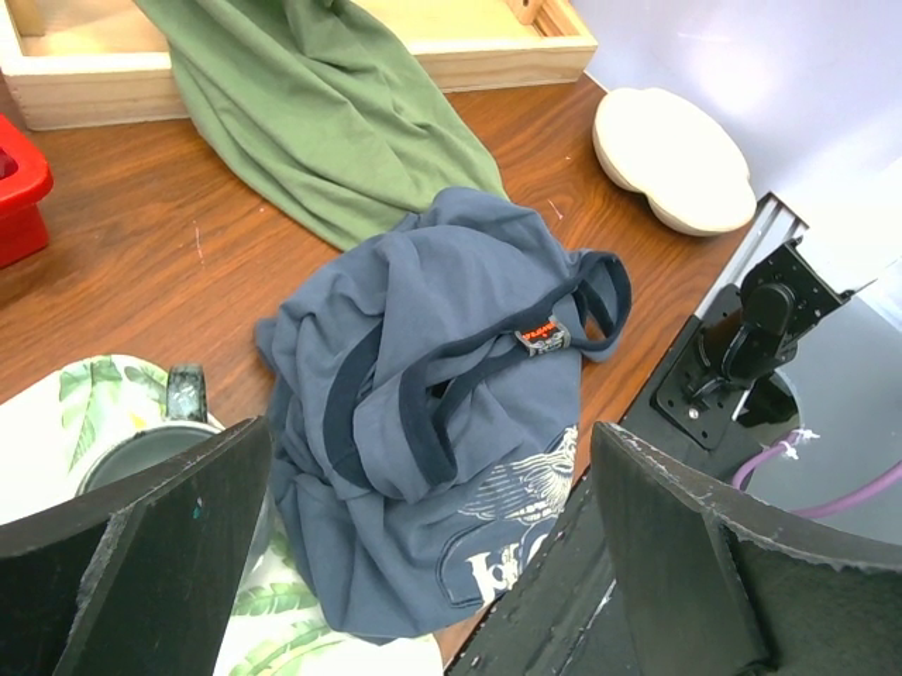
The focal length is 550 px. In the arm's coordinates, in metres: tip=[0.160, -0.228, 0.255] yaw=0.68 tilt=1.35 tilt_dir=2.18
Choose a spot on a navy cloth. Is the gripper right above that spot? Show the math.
Navy cloth: at (424, 358)
Going straight down, the gripper lands at: (336, 544)
Offset right in the image ~ 0.035 m
Offset up in the image ~ 0.099 m
Image right, in the arm's axes = (cos(yaw), sin(yaw)) = (cos(0.68), sin(0.68)) = (0.778, 0.629)
Image up, in the arm's axes = (-sin(yaw), cos(yaw)) = (-0.629, 0.778)
Move = offset right * image right + offset up * image up = 0.035 * (0.778, 0.629) + 0.099 * (-0.629, 0.778) = (-0.035, 0.099) m
New position = tip + move = (0.160, -0.228) + (-0.035, 0.099) = (0.125, -0.129) m
Length of the move = sqrt((-0.035)**2 + 0.099**2) = 0.105 m
Lined up (within 0.02 m)? 0.105 >= 0.02, so no
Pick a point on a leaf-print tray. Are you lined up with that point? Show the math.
Leaf-print tray: at (61, 423)
Going straight down, the gripper lands at: (336, 544)
Offset right in the image ~ -0.168 m
Offset up in the image ~ 0.067 m
Image right, in the arm's axes = (cos(yaw), sin(yaw)) = (cos(0.68), sin(0.68)) = (0.778, 0.629)
Image up, in the arm's axes = (-sin(yaw), cos(yaw)) = (-0.629, 0.778)
Move = offset right * image right + offset up * image up = -0.168 * (0.778, 0.629) + 0.067 * (-0.629, 0.778) = (-0.173, -0.054) m
New position = tip + move = (0.160, -0.228) + (-0.173, -0.054) = (-0.013, -0.282) m
Length of the move = sqrt((-0.173)**2 + (-0.054)**2) = 0.181 m
Lined up (within 0.02 m)? 0.181 >= 0.02, so no
